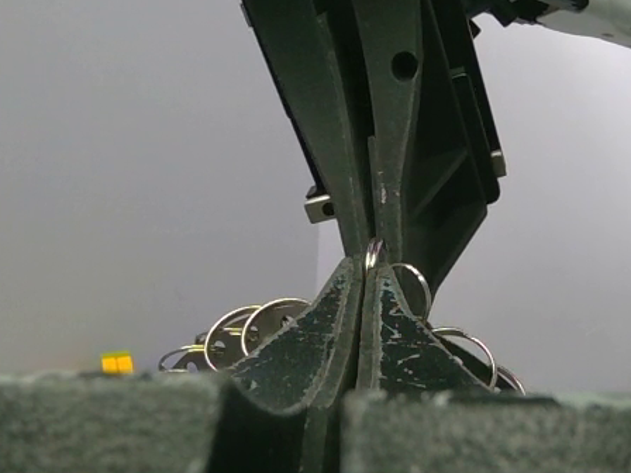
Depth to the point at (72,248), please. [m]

It's about 0.745 m away.

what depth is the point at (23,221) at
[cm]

69.9 cm, roughly.

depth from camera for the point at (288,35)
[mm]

Roughly 192 mm from the viewpoint.

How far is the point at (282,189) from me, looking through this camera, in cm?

97.9 cm from the camera.

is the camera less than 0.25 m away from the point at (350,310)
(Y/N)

Y

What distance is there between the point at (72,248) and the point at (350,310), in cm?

They're about 69.5 cm apart.

